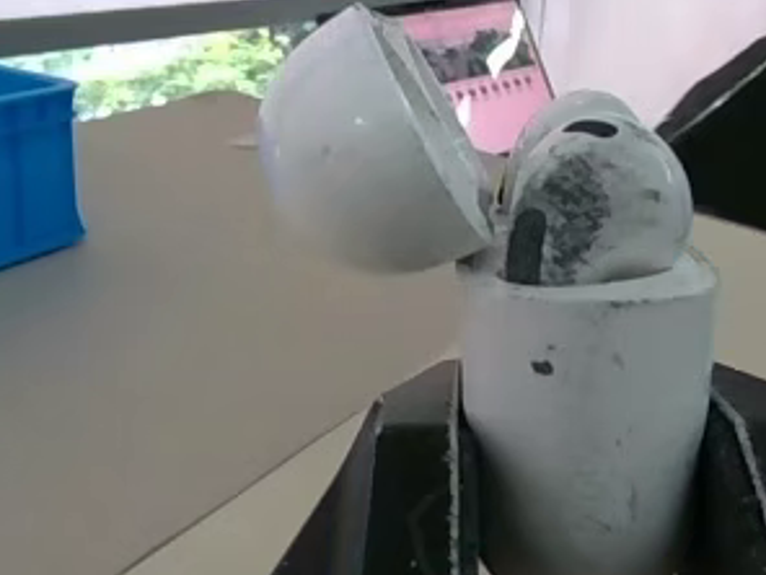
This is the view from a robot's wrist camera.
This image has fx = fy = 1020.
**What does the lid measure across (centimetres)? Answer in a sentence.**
I'd put it at 1.5 cm.

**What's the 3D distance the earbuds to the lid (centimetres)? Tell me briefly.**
Straight line: 1.7 cm.

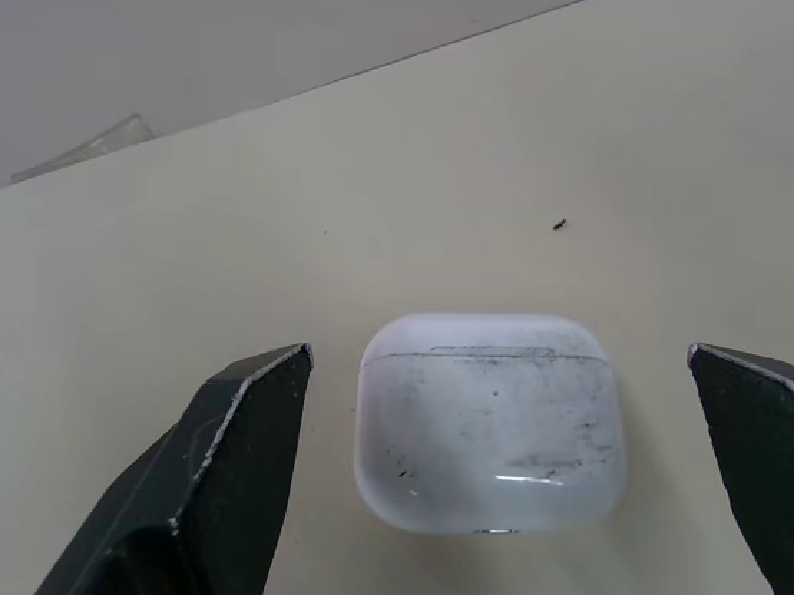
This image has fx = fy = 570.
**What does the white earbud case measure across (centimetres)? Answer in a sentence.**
I'd put it at 5.5 cm.

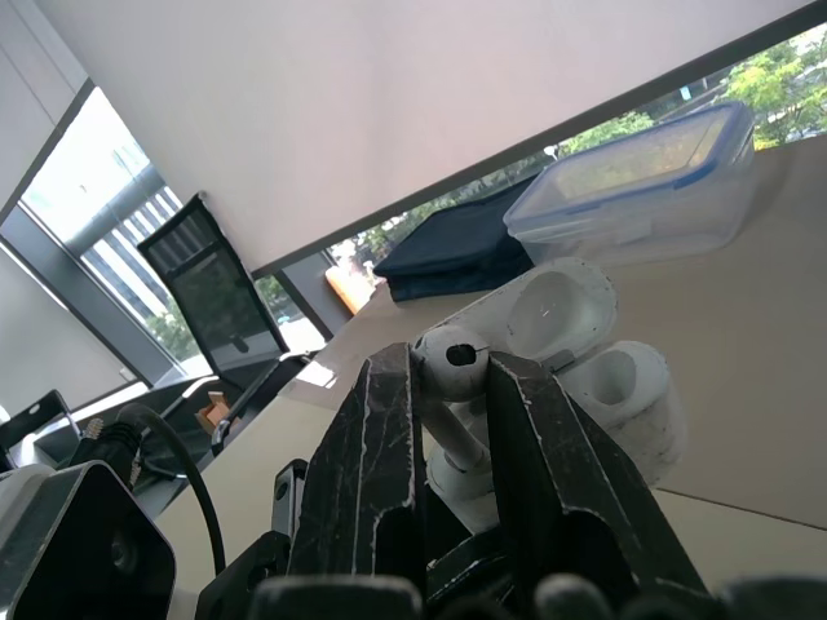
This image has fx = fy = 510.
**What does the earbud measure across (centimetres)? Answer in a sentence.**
I'd put it at 1.2 cm.

